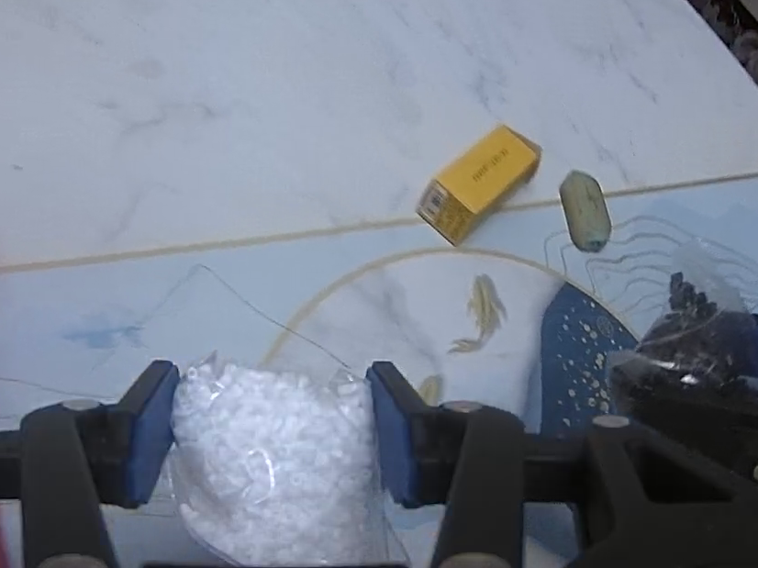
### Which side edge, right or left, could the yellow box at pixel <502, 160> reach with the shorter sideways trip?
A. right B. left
A.

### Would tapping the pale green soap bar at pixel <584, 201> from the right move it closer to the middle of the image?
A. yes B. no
A.

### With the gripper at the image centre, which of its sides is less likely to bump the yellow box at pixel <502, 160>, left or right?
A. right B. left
B.

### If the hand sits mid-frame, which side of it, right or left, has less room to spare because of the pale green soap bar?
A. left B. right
B.

